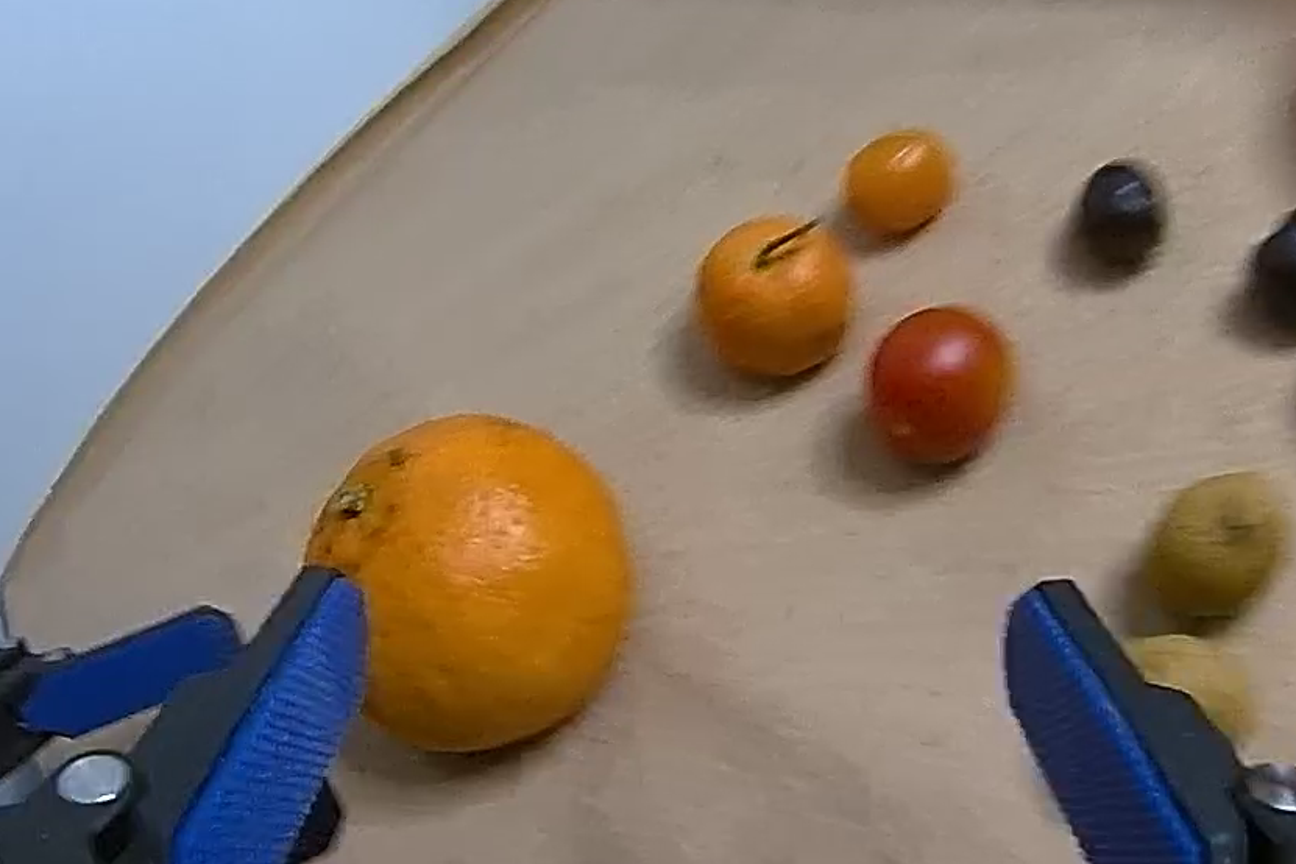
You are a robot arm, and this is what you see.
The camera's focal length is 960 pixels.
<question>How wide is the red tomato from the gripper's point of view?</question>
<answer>2.9 centimeters</answer>
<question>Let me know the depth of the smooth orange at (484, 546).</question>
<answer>17.1 centimeters</answer>
